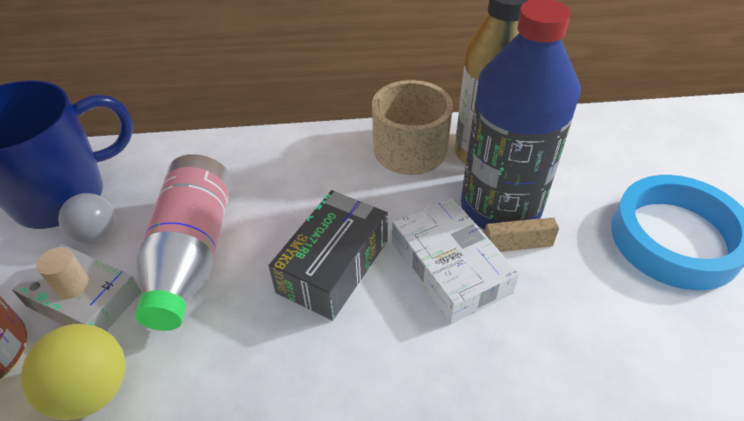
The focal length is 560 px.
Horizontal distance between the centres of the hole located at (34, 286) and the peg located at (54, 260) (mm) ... 27
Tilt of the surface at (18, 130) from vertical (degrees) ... 2
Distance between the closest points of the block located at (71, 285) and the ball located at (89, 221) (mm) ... 8
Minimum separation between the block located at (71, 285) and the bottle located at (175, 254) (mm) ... 5
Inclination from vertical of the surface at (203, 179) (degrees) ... 58
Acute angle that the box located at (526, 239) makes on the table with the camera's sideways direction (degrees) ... 7
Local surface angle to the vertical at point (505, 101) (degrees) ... 31
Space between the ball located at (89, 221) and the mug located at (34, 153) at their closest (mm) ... 6
